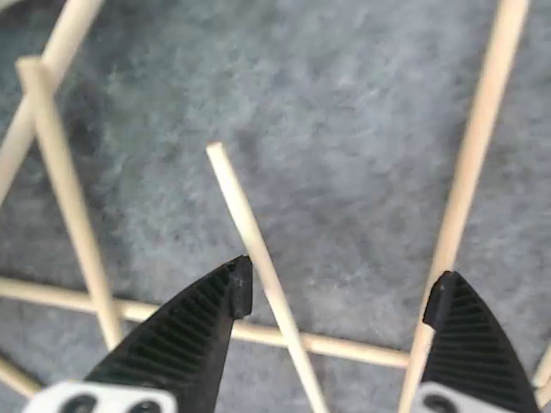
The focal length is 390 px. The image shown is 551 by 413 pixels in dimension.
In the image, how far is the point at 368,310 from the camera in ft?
0.475

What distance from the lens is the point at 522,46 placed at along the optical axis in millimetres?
99

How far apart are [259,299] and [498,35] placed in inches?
4.32

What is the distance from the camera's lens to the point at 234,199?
11.9 cm

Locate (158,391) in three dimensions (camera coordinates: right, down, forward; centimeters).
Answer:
(-2.2, 3.6, 7.5)

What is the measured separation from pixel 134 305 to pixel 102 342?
0.028 metres

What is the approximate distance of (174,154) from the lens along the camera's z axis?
117 mm

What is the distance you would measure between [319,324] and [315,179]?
0.201 ft

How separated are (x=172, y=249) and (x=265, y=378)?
7.3 cm

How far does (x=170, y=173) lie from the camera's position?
120mm

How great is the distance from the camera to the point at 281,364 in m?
0.161

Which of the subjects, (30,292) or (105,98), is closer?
(105,98)

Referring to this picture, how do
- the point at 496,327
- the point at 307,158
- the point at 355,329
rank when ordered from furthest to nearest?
the point at 355,329 → the point at 307,158 → the point at 496,327

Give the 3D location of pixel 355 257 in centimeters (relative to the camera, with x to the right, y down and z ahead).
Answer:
(2.8, 1.9, 13.4)

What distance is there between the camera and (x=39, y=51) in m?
0.103

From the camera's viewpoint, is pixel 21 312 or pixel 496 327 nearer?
pixel 496 327

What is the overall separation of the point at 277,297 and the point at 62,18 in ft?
0.338

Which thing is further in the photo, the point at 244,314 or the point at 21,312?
the point at 21,312

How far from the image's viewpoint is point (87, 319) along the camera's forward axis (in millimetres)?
151

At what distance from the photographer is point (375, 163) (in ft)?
0.382

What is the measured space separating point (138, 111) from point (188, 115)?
0.046 feet

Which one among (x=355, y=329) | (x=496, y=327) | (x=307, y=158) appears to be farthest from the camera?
(x=355, y=329)

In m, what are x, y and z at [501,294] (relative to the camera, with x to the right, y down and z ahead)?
(0.081, 0.033, 0.140)
